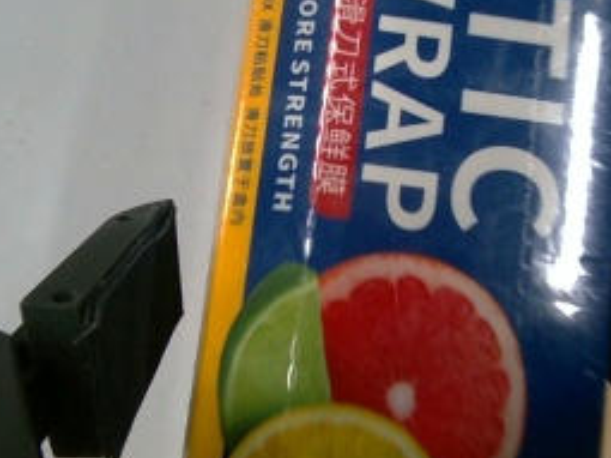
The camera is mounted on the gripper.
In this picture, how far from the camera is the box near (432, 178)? Maybe 61 millimeters.
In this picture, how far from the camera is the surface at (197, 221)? Maybe 171 millimeters.
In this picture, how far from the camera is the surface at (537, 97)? Maybe 65 millimeters.
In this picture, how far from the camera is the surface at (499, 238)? Maybe 60 millimeters.
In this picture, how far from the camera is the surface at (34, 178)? Maybe 171 millimeters.
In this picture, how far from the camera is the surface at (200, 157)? Maybe 175 millimeters.
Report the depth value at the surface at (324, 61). It's roughly 67 millimeters from the lens.
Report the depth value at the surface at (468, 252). The camera is 60 millimeters from the surface at (468, 252).
